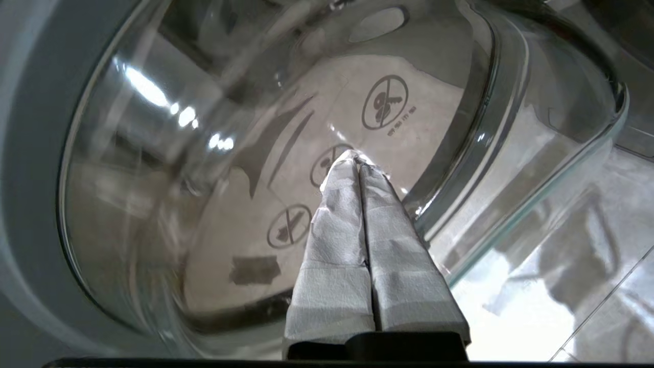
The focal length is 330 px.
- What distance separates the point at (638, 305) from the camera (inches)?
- About 23.0 inches
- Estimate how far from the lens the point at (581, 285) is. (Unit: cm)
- About 62.3 centimeters
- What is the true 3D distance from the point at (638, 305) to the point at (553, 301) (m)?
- About 0.126 meters
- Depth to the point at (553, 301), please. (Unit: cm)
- About 63.9 centimeters
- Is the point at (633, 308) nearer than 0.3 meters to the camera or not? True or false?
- False
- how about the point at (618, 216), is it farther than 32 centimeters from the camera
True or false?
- True
